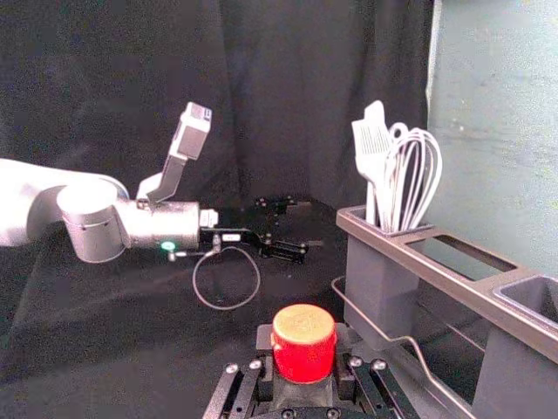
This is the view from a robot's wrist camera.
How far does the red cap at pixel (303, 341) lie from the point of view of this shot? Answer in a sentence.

From where the picture was taken, the red cap at pixel (303, 341) is about 124 millimetres away.

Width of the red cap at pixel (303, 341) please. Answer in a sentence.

The breadth of the red cap at pixel (303, 341) is about 24 millimetres.

